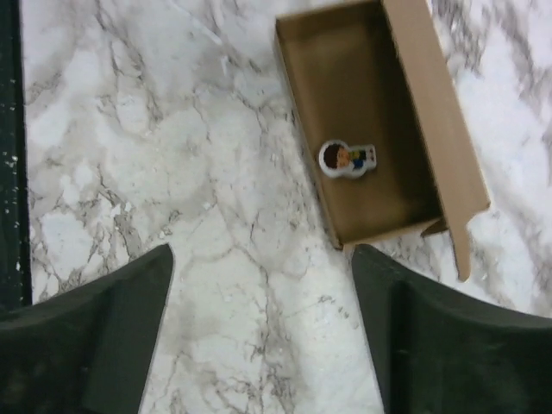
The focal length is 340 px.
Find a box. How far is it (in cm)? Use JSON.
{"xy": [368, 79], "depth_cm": 31.4}
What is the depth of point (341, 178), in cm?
30.2
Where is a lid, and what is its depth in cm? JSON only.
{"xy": [451, 154], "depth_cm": 22.0}
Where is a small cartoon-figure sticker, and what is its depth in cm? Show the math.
Pixel: (340, 159)
Opposite edges: (318, 159), (375, 159)
Apparent size = 375 − 318 = 57 px
Physical size ≈ 5.1 cm
Distance from the camera = focal length × physical size / apparent size = 340 × 5.1 / 57 = 30.4 cm
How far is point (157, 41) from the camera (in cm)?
30.5
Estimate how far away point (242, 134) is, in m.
0.304
